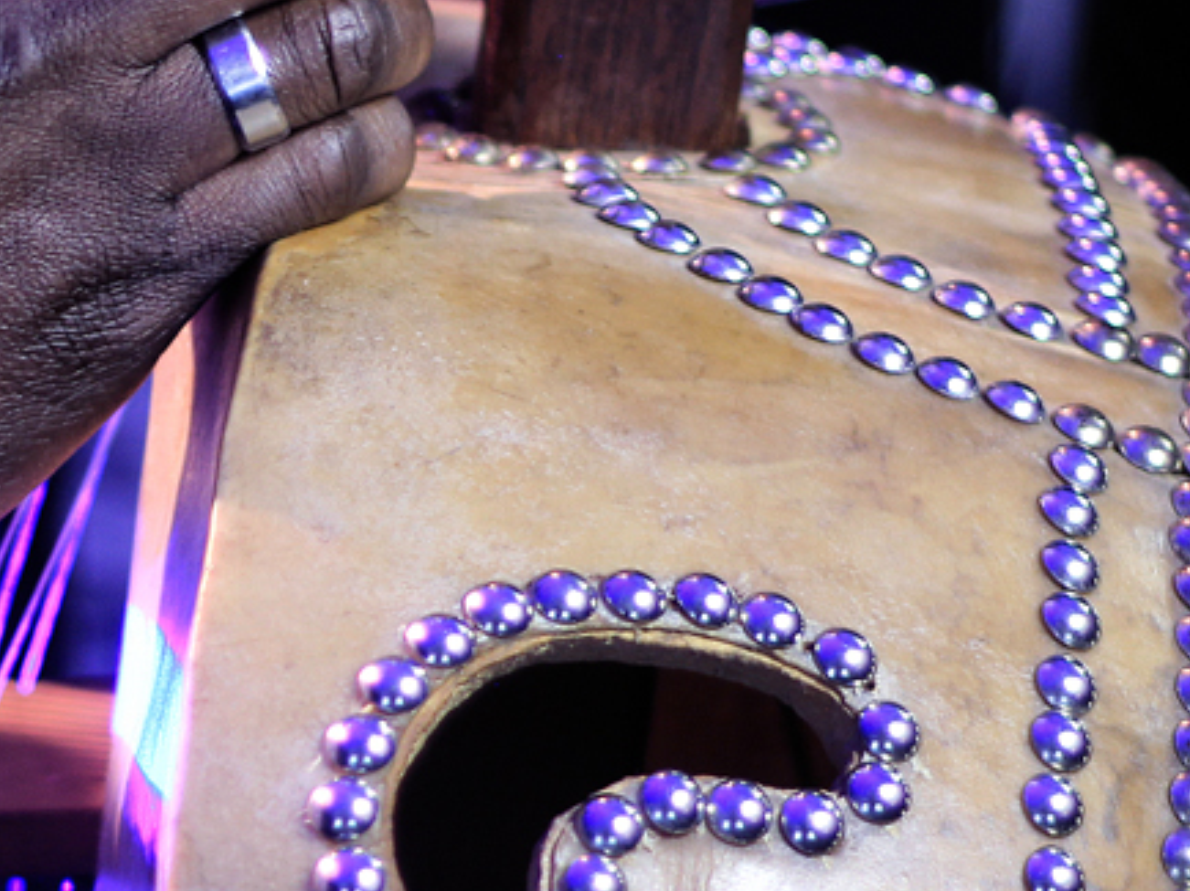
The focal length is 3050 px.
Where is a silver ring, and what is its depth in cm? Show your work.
Position in the image: (245, 86)
Edges: (220, 26), (270, 146)
Size in pixels = √((270 − 220)² + (146 − 26)²) = 130 px
Actual size ≈ 2.0 cm
Distance = focal length × actual size / size in pixels = 3050 × 2.0 / 130 = 46.9 cm
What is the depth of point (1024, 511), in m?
0.449
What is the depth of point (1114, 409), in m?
0.471
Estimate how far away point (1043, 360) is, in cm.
47.5
